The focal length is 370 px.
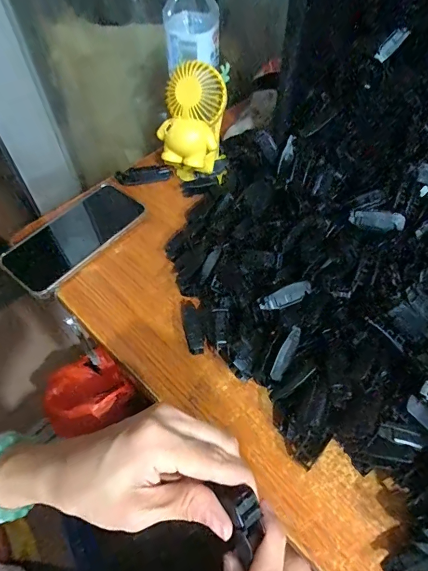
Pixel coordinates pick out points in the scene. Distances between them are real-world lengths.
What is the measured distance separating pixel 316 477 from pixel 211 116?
1.251ft

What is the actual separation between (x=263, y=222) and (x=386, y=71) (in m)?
0.271

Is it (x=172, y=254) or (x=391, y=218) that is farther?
(x=172, y=254)

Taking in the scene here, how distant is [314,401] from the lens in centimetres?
29.9

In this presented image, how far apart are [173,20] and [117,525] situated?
0.520 metres

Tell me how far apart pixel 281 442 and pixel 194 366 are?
102 millimetres

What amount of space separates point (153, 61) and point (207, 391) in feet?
2.467

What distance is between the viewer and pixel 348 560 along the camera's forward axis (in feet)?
0.886

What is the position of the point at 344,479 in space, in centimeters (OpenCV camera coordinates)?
(10.6, 15.7, 30.0)

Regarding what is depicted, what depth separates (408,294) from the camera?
308 millimetres

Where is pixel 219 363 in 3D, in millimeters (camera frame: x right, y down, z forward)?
(5, 75, 355)

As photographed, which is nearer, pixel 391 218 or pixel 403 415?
pixel 403 415

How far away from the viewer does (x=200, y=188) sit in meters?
0.488

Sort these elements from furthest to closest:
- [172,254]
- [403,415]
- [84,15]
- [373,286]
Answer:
[84,15] > [172,254] > [373,286] > [403,415]

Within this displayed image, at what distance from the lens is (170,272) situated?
0.420 metres

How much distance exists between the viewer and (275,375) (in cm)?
31.3

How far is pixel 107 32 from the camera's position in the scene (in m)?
0.660

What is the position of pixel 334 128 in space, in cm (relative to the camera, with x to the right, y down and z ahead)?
(14.3, -18.6, 43.8)

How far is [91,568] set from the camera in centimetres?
41.7

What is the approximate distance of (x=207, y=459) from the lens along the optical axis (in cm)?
20.4

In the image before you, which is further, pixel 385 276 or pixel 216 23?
pixel 216 23

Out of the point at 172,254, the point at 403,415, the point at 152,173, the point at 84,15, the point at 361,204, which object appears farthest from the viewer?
the point at 84,15

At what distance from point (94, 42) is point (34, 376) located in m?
0.736
